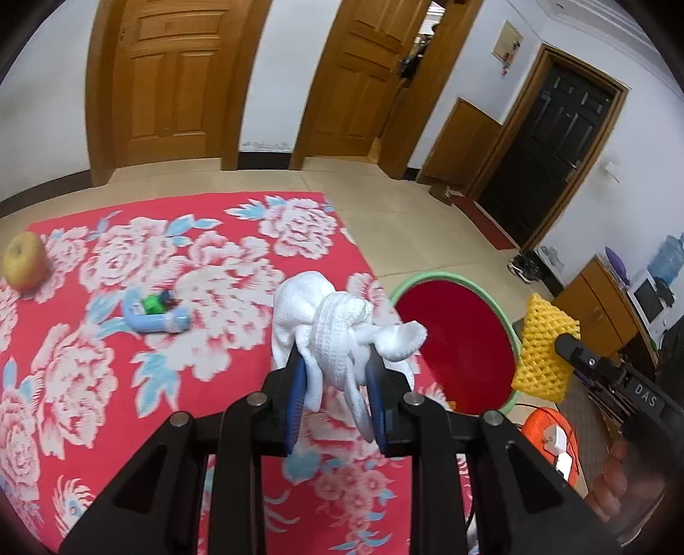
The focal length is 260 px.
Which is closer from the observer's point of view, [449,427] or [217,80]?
[449,427]

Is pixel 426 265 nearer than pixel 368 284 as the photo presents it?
No

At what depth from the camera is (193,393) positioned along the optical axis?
0.172 metres

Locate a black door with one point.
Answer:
(552, 148)

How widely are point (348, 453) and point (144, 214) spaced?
0.368 metres

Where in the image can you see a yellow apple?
[23, 269]

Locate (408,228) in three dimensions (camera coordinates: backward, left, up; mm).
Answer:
(-1563, -429, 336)

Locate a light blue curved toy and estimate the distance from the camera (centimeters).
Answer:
(156, 319), 18.5 centimeters

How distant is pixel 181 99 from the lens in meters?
1.069

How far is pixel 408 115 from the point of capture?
5.680 feet

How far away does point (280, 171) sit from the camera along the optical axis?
1574 mm

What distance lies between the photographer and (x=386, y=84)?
1662 mm

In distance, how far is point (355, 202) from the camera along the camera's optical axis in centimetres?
157.2

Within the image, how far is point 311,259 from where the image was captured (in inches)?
12.34

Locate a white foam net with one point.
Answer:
[337, 329]

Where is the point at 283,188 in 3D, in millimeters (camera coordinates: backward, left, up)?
(-1451, 327, 552)

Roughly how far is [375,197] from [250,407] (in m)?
1.767

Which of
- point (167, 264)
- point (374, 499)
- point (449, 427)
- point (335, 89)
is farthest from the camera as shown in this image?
point (335, 89)

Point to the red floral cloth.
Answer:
(85, 375)

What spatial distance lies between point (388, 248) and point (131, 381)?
130.1 centimetres

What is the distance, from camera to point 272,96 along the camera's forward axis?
117.4 centimetres

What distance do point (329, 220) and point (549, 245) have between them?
7.499 ft
